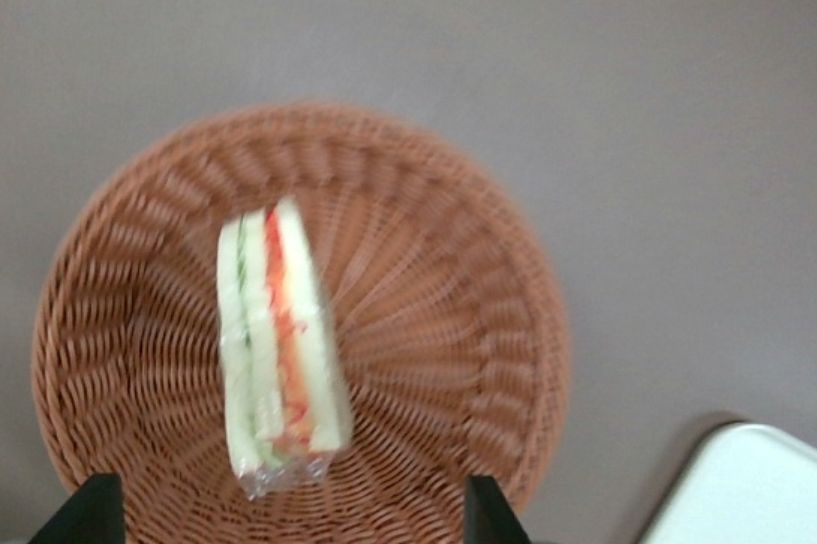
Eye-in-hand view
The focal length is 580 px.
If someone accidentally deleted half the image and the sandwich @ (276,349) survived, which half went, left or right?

right

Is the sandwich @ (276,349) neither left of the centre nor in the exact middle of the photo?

no

